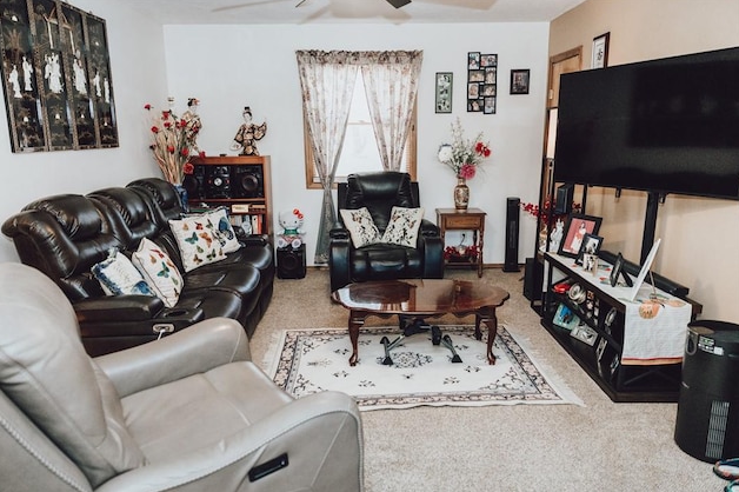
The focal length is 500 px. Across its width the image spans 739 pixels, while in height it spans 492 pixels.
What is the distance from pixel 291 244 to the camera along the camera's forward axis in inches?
202

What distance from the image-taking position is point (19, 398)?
1.08 metres

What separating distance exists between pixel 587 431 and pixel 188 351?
190 cm

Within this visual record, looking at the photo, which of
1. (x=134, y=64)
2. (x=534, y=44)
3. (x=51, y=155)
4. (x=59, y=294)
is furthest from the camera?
(x=534, y=44)

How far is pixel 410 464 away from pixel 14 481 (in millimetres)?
1546

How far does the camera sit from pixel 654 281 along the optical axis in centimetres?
294

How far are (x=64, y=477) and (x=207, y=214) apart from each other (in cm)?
312

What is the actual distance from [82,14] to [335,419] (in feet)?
11.5

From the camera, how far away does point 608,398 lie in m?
2.75

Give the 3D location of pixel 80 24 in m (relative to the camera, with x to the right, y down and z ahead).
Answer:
(-2.00, -1.53, 3.45)

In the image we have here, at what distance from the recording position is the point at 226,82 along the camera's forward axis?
5.18 metres

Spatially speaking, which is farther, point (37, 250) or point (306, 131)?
point (306, 131)

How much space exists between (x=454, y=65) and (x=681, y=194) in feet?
9.94

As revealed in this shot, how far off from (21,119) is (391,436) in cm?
266

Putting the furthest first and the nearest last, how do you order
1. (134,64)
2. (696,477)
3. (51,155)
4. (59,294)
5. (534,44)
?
1. (534,44)
2. (134,64)
3. (51,155)
4. (696,477)
5. (59,294)

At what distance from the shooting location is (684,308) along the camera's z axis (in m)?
2.60

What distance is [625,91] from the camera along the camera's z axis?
3053mm

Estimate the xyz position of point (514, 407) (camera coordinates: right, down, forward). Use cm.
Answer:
(77, 86, 268)

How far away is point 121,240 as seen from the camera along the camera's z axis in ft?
10.3

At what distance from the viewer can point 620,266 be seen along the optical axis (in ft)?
9.67

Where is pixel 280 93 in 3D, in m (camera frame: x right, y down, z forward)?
(-0.93, -1.59, 5.23)

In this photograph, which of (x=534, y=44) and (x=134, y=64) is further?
(x=534, y=44)

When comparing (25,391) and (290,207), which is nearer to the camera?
(25,391)
